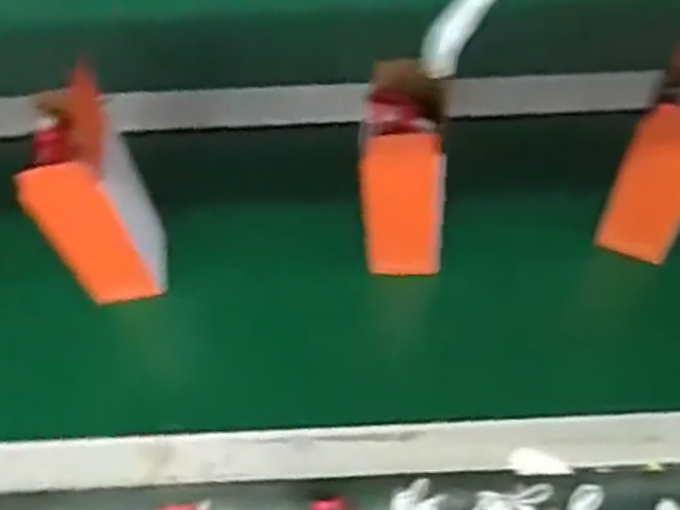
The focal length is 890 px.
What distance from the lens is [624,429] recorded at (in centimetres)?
68.5

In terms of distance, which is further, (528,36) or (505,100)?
(528,36)

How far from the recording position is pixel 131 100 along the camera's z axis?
853mm

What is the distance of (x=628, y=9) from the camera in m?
1.326

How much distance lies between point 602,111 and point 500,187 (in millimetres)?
118

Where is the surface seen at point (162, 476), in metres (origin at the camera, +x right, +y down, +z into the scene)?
(-0.141, 0.176, 0.711)

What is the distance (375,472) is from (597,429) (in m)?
0.177

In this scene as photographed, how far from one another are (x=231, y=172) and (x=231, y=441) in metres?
0.301

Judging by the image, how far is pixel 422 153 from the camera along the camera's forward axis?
603mm

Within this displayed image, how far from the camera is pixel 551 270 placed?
83.6cm

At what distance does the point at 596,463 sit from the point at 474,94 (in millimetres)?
354

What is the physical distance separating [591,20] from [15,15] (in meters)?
0.834

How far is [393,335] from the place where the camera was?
89.0 cm

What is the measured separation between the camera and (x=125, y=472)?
0.709 meters

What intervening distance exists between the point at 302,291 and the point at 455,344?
0.559ft

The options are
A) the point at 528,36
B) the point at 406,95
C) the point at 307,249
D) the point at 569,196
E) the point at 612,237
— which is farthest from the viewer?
the point at 528,36

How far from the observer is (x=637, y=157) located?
25.85 inches

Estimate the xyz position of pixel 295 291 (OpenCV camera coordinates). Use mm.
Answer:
(-46, 38, 927)

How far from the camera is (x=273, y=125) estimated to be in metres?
0.887

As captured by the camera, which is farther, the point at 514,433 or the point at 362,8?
the point at 362,8

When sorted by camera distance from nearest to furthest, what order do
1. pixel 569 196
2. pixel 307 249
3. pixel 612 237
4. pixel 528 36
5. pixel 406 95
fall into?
pixel 406 95, pixel 612 237, pixel 569 196, pixel 307 249, pixel 528 36

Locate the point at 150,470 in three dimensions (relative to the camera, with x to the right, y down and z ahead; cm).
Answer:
(-15.0, 17.1, 71.1)

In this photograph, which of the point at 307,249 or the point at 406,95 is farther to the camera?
the point at 307,249
